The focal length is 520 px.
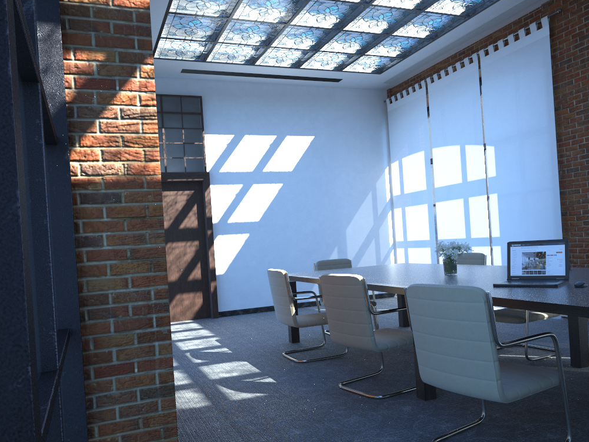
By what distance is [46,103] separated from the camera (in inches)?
67.2

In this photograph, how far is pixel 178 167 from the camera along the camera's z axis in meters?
8.54

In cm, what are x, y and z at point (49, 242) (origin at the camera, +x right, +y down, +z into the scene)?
(-68, 6, 144)

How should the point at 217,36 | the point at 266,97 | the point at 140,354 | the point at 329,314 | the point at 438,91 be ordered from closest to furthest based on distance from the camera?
the point at 140,354 < the point at 329,314 < the point at 217,36 < the point at 438,91 < the point at 266,97

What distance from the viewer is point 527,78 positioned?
271 inches

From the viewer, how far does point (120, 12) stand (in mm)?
2479

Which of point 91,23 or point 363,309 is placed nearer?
point 91,23

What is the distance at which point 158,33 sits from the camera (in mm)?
6850

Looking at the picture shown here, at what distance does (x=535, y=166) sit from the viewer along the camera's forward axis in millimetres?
6789

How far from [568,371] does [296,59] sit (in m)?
5.92

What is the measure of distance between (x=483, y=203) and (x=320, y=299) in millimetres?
2974

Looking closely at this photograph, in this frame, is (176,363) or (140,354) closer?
(140,354)

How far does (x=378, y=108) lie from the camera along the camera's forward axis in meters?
10.1

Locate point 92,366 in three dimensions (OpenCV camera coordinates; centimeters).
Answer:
(-92, 66, 233)

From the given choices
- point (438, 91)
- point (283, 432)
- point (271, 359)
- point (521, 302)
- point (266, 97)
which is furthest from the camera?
point (266, 97)

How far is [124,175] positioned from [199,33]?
16.7 ft

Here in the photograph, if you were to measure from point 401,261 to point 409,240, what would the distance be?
49 centimetres

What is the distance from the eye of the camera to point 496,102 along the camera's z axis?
741 centimetres

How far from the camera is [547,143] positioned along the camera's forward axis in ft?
21.7

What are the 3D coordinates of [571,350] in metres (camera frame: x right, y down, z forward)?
(2.31, 1.08, 4.28)

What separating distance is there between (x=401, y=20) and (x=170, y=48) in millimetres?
3214

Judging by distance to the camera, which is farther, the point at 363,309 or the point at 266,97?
the point at 266,97

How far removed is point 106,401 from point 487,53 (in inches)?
286
